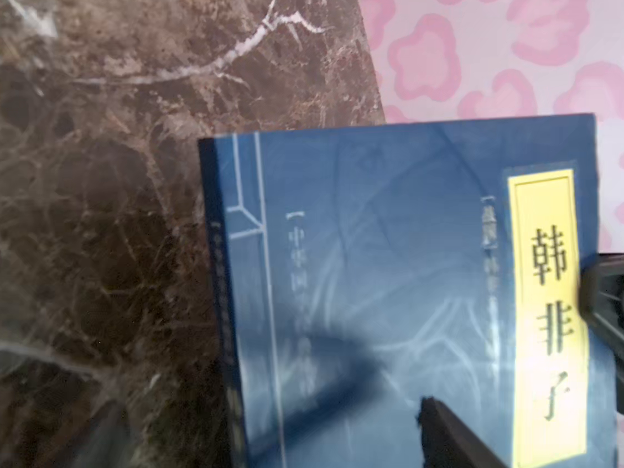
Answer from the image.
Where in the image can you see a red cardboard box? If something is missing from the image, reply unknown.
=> unknown
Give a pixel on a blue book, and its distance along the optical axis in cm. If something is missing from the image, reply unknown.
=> <385, 280>, 9.8 cm
